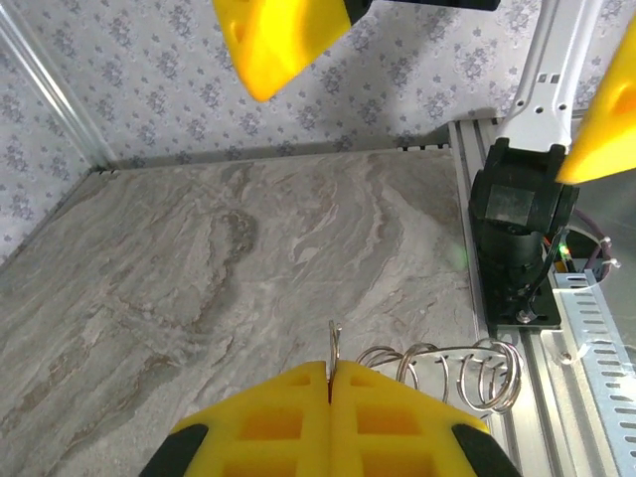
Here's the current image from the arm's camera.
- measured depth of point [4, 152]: 665 mm
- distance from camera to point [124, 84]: 731 mm
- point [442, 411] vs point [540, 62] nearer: point [442, 411]
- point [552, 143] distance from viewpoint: 342 mm
